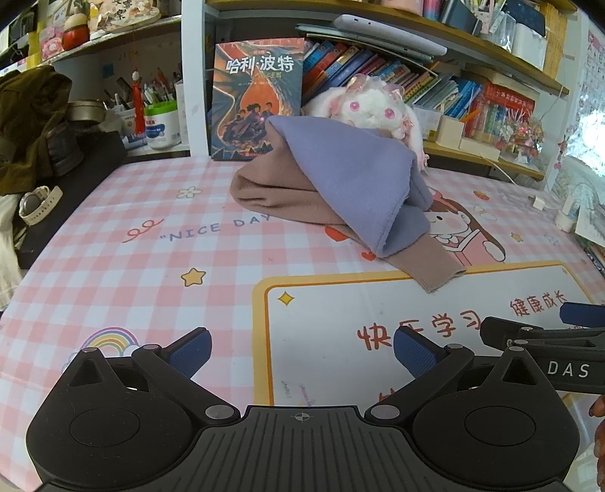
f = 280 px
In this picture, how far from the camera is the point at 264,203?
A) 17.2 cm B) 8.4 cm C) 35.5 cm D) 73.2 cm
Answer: C
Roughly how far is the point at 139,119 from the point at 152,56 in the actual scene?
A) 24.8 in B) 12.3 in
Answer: B
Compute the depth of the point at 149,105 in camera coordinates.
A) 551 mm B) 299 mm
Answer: A
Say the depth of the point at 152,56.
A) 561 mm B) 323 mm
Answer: A
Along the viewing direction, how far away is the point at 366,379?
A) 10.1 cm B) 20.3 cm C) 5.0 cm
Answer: B
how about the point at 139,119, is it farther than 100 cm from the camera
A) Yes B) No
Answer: B
